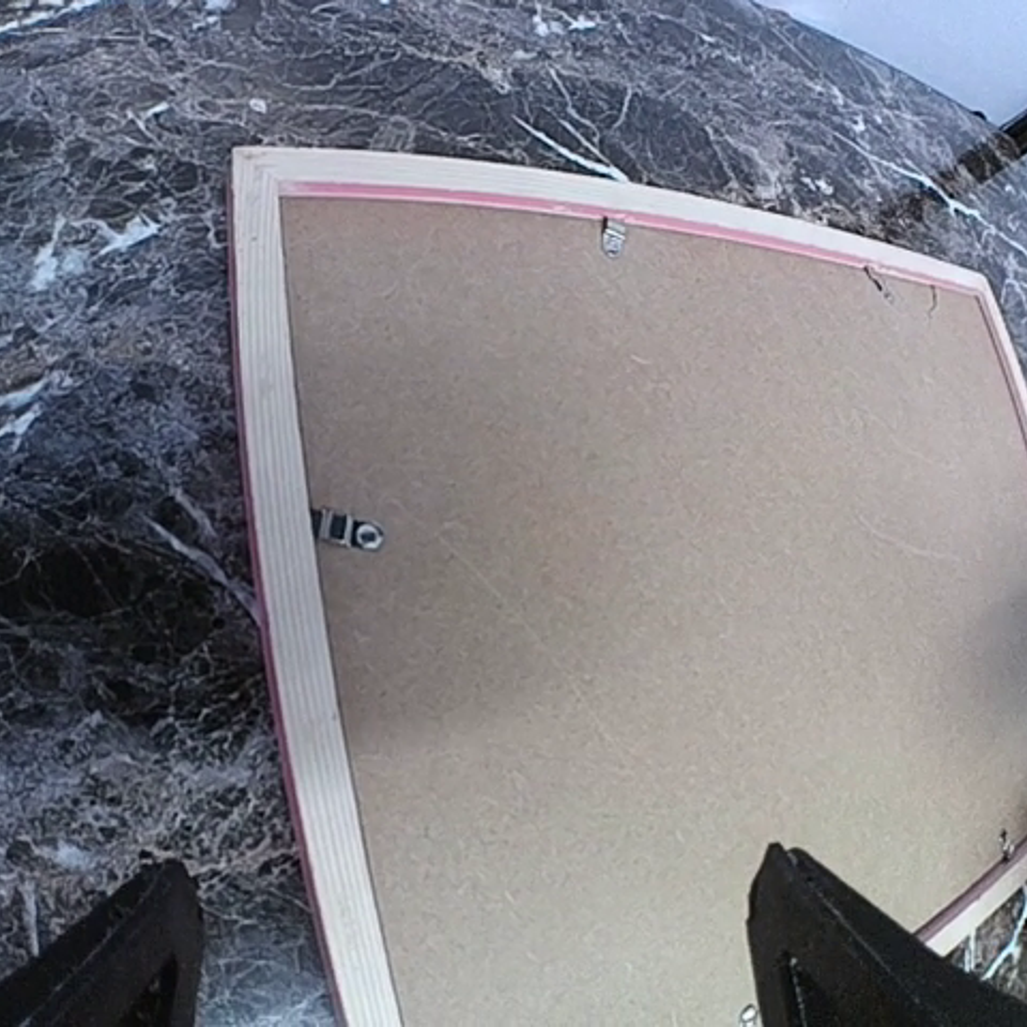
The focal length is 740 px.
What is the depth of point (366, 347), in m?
0.212
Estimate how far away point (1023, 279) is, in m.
0.437
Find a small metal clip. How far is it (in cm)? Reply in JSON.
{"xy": [334, 525], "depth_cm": 19.5}
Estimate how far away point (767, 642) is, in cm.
23.4
